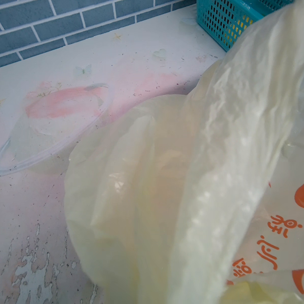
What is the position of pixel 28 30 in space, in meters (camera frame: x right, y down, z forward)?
(-0.304, -0.278, 0.426)

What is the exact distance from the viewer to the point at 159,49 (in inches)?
17.85

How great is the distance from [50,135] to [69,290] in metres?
0.244

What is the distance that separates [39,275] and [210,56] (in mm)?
533

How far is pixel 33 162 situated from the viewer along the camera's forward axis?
0.295m

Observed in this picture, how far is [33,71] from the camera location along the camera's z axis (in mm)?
401

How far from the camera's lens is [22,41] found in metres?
0.433

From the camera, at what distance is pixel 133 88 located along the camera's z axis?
0.387 meters

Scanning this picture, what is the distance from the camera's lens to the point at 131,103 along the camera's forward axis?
0.365 meters

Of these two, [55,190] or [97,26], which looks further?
[97,26]

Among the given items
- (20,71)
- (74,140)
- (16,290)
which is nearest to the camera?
(16,290)

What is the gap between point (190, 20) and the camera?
520 mm

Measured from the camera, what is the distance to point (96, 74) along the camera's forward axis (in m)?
0.404

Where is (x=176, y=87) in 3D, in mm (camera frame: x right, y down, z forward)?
(53, -132, 392)

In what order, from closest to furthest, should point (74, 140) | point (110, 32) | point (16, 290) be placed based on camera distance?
point (16, 290), point (74, 140), point (110, 32)

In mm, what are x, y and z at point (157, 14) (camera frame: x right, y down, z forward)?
(15, -409, 574)

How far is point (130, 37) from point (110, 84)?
17.0cm

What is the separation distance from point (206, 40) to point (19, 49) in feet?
1.590

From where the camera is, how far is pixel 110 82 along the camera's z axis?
0.394 m

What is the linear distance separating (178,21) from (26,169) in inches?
20.70

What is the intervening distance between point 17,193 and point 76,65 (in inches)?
11.68

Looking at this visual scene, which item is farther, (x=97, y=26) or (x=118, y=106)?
(x=97, y=26)

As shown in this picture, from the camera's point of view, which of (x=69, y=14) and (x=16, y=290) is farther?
(x=69, y=14)
